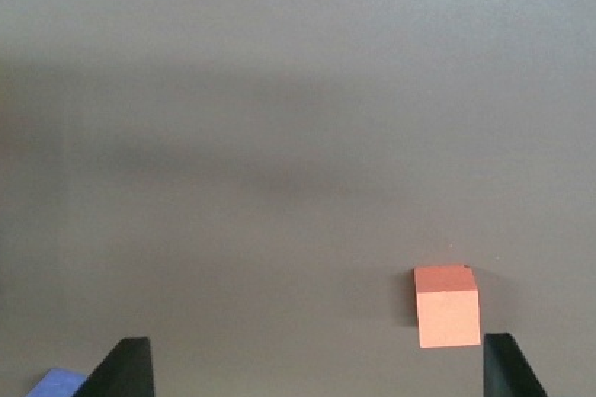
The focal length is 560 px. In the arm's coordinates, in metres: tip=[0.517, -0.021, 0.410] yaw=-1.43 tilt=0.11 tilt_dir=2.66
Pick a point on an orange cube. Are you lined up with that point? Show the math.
Orange cube: pixel (448, 294)
Spot straight below the gripper: (368, 112)
Error right in the picture ≈ 0.079 m
Error up in the picture ≈ -0.172 m
Picture right, in the arm's axes = (cos(yaw), sin(yaw)) = (cos(-1.43), sin(-1.43)) = (0.140, -0.990)
Picture up, in the arm's axes = (-sin(yaw), cos(yaw)) = (0.990, 0.140)
Move = error right × picture right + error up × picture up = 0.079 × (0.140, -0.990) + (-0.172) × (0.990, 0.140) = (-0.159, -0.102) m
Target = tip + move = (0.517, -0.021) + (-0.159, -0.102) = (0.358, -0.123) m
Length of the move = √((-0.159)² + (-0.102)²) = 0.189 m
Lined up (within 0.02 m)? 0.189 ≥ 0.02, so no
